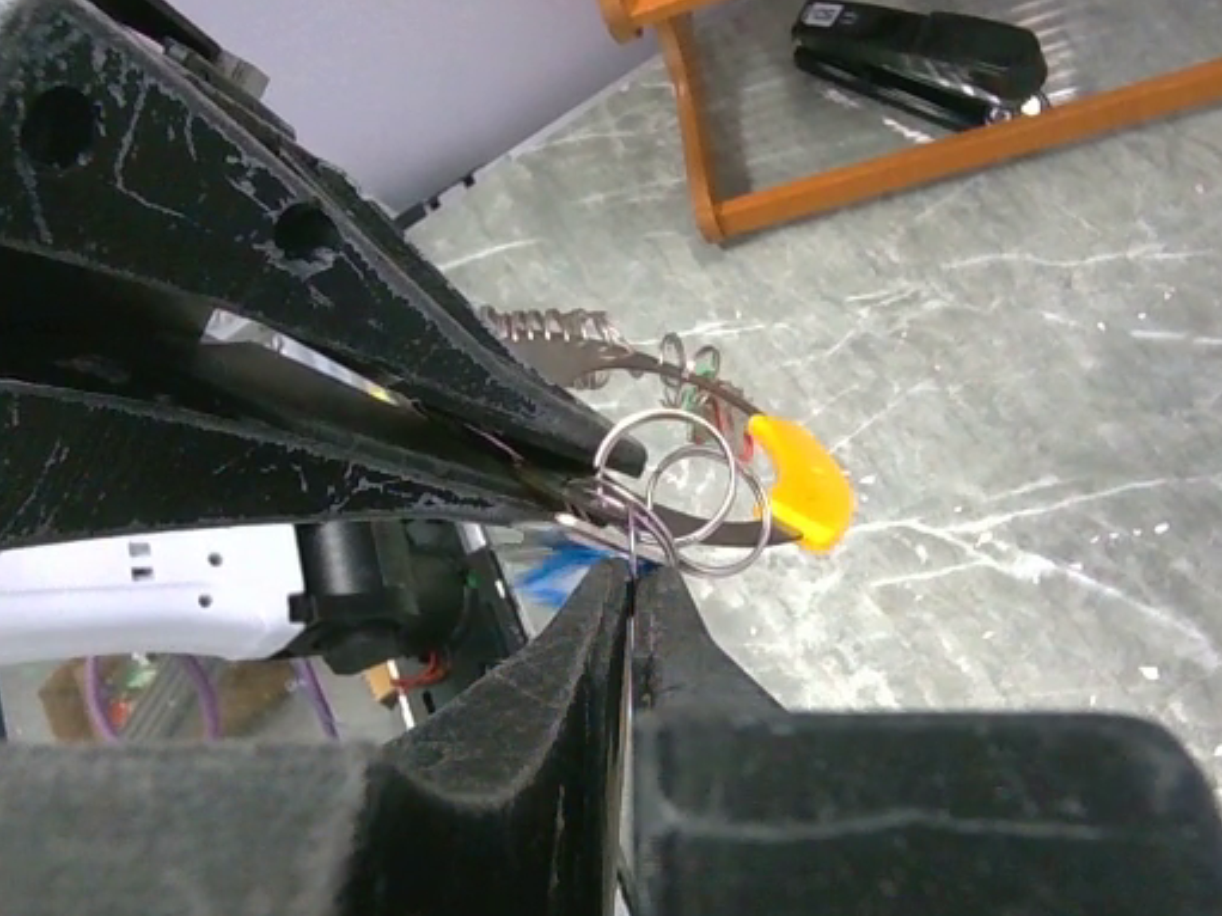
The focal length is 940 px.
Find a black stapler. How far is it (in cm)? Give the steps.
Position in the image: (962, 72)
Endpoints: (911, 113), (927, 16)
Apparent size = √((927 − 911)² + (113 − 16)²) = 98 px
Real size ≈ 5.5 cm
Distance = focal length × real size / apparent size = 940 × 5.5 / 98 = 52.8 cm
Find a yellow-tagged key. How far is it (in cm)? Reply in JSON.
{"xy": [809, 496], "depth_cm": 19.2}
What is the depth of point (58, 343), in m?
0.107
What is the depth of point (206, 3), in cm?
50.5
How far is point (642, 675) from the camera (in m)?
0.097
